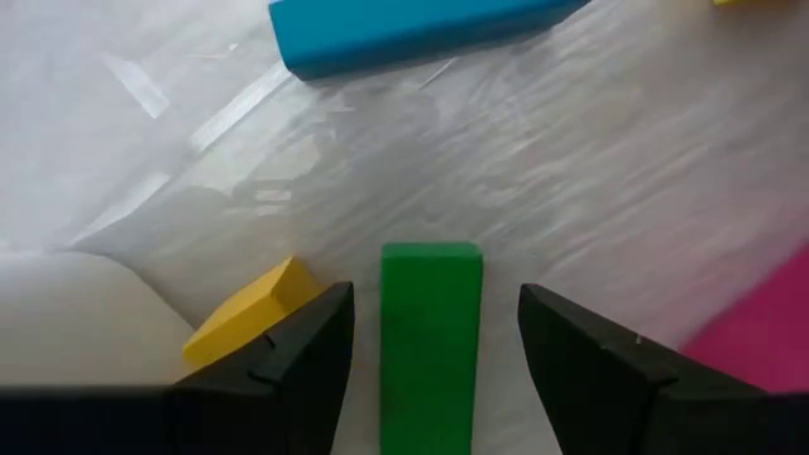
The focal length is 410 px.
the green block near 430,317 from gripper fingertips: 0.9 cm
